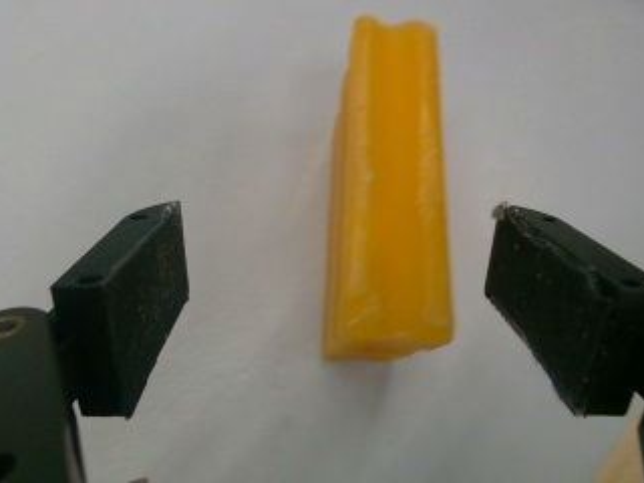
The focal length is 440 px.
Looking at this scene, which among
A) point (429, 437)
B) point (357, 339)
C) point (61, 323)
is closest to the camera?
point (61, 323)

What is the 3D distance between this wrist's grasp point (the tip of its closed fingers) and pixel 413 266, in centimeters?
2.6

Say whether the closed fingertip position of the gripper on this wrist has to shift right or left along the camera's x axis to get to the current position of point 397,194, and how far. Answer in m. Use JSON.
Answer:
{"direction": "right", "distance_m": 0.019}

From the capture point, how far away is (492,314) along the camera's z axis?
18.5cm

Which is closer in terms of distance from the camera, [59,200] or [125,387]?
[125,387]

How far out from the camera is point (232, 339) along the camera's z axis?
0.569 feet

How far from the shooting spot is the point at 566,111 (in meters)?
0.224

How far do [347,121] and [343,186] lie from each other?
0.021 metres

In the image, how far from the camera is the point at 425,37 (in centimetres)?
14.6

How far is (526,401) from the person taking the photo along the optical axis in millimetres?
174

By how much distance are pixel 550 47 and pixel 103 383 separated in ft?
0.862

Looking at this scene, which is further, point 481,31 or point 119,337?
point 481,31

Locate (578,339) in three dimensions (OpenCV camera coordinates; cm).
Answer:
(4.6, 1.7, 7.9)

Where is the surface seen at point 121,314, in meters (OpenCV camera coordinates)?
(-0.035, 0.013, 0.075)

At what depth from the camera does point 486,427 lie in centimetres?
16.9

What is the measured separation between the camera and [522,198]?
0.205m

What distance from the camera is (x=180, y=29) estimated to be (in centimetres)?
22.7

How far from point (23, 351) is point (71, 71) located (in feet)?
0.650

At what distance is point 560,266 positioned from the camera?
8.3 centimetres

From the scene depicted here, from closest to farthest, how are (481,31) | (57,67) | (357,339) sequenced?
(357,339) → (57,67) → (481,31)

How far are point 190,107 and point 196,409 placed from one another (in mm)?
138

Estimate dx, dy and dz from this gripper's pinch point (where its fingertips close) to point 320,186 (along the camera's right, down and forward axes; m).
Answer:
(-0.002, -0.021, 0.092)

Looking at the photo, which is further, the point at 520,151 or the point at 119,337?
the point at 520,151

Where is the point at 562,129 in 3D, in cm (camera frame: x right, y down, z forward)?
(12.0, -5.6, 22.0)

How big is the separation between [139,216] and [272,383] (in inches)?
3.83

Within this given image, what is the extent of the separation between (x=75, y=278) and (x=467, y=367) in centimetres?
15.1

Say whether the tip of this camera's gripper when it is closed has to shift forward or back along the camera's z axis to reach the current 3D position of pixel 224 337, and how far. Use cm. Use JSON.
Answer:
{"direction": "forward", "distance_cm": 6.6}
